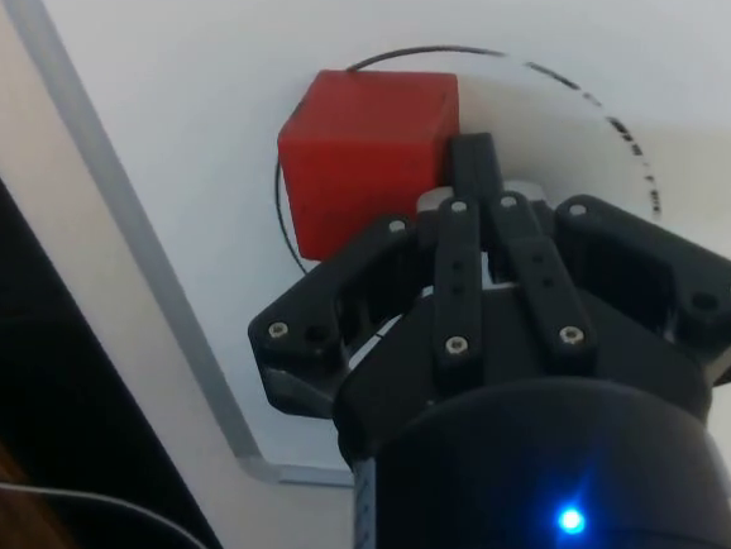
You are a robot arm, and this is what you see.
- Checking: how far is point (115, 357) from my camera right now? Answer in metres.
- about 0.437 m
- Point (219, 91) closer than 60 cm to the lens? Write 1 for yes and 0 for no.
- 1
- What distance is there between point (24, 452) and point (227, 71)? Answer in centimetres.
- about 46.5 cm
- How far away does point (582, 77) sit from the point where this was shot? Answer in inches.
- about 10.1 in
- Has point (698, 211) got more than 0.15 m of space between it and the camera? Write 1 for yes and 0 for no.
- 1
